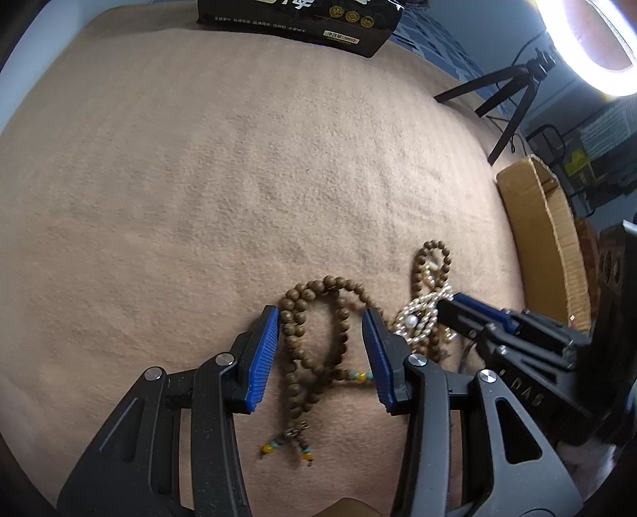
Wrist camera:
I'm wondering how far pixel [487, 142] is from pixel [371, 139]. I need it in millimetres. 257 millimeters.
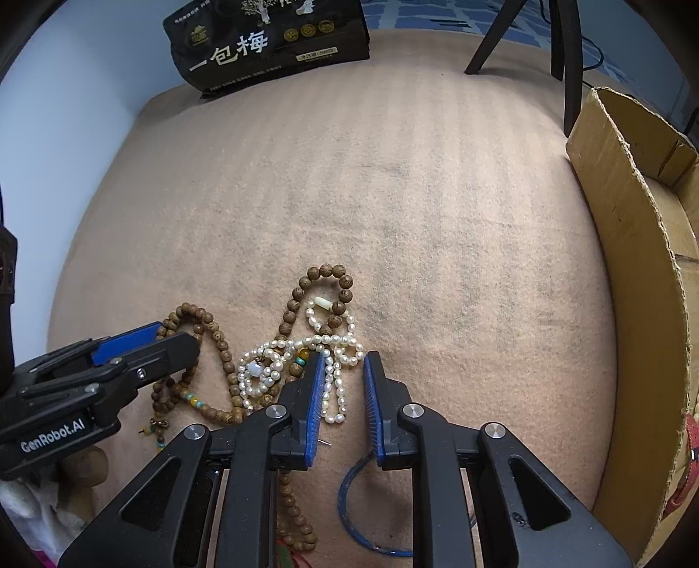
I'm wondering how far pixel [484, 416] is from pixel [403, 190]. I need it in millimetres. 126 millimeters.
